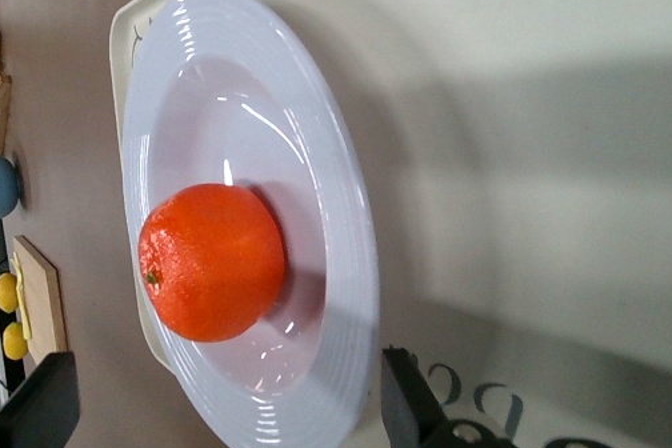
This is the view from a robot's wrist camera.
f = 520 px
Planning a pinch grasp on the orange at pixel (212,252): how wide is it? In centimetres, please.
=> approximately 6.5 centimetres
From the camera, how far is the orange at pixel (212,252)? In centimetres, please.
=> approximately 22.0 centimetres
please estimate depth for the plate
In centimetres, please.
=> approximately 26.4 centimetres
